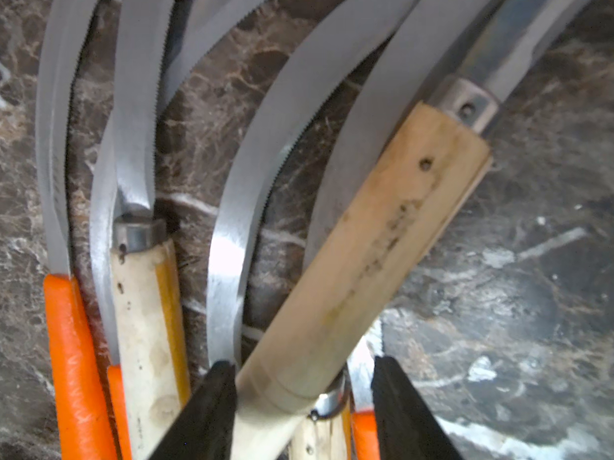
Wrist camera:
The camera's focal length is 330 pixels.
Question: Must the end effector translate rightward to align with the wooden handle seen at x=431, y=168? (Y/N)
Answer: Y

Question: Compute the lateral displacement of the orange handle seen at x=87, y=444 from the center of the fingertips. Report lengths in centimetres. Leave out the unit. Positive means right.
Answer: -10.1

Question: How far up or down in the gripper frame must the TCP shift to be aligned with the orange handle seen at x=87, y=444, in centimetres? Leave out the unit. Positive means up.
Answer: -7.8

Question: From the hand camera, give the wooden handle seen at x=431, y=168's vertical offset from the gripper centerline. Report lengths in centimetres. Leave out the unit. Use signs: + is up.
Answer: 5.7

Question: By how much should the gripper move forward to bring its tips level with the wooden handle seen at x=431, y=168, in centimetres? Leave out the unit.
Answer: 0.8

